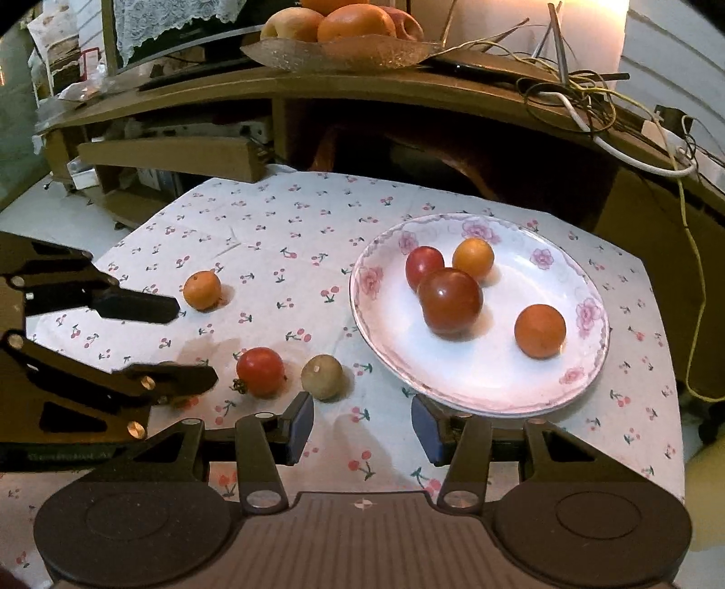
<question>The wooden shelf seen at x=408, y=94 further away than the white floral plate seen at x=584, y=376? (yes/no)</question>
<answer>yes</answer>
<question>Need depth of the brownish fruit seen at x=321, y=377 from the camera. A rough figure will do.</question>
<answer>7 inches</answer>
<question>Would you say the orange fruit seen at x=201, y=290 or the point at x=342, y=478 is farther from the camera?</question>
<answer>the orange fruit seen at x=201, y=290</answer>
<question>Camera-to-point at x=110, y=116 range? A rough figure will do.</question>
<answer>15 inches</answer>
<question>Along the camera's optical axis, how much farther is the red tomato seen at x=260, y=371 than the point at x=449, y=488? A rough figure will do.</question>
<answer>5 inches</answer>
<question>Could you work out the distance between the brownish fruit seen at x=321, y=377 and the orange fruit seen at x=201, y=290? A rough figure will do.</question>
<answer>5 inches</answer>
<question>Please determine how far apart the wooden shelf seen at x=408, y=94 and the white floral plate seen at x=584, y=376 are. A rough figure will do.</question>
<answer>11 inches</answer>
